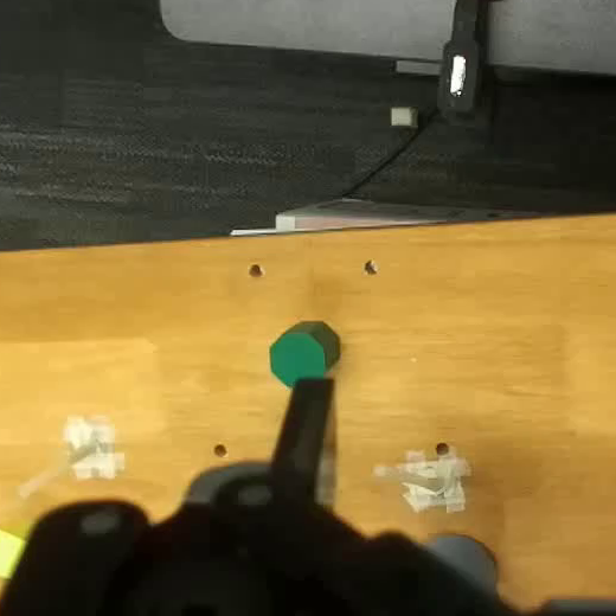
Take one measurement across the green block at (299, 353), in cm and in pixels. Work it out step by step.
Physical size ≈ 4.7 cm
Edges: (270, 362), (339, 341)
Size in the image = √((339 - 270)² + (362 - 341)²) = 72 px
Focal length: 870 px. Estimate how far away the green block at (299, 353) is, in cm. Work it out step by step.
Distance = focal length × physical size / size in the image = 870 × 4.7 / 72 = 56.8 cm
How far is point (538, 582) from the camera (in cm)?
59.1
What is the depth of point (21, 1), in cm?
137.4
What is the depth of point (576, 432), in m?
0.570
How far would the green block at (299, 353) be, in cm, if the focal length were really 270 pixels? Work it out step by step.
Distance = focal length × physical size / size in the image = 270 × 4.7 / 72 = 17.6 cm
